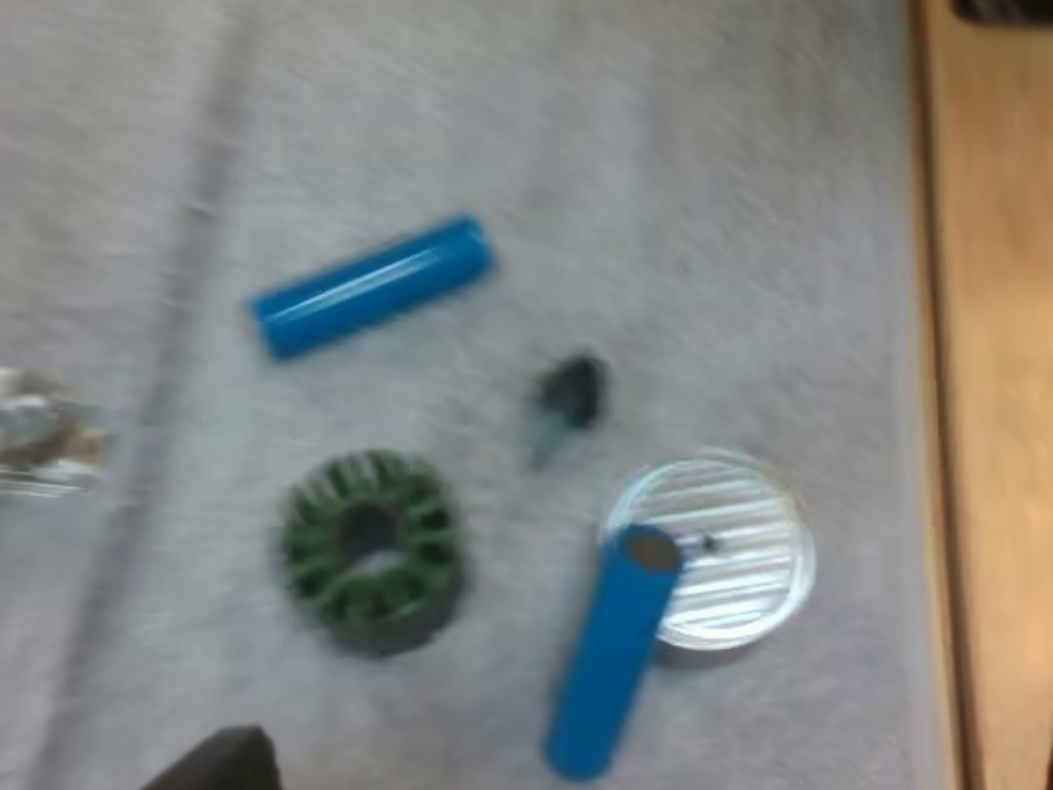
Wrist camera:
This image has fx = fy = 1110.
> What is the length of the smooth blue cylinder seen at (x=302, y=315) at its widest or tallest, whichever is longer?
65 mm.
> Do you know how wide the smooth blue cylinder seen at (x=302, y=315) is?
18 mm.
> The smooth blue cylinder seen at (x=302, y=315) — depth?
293 mm.
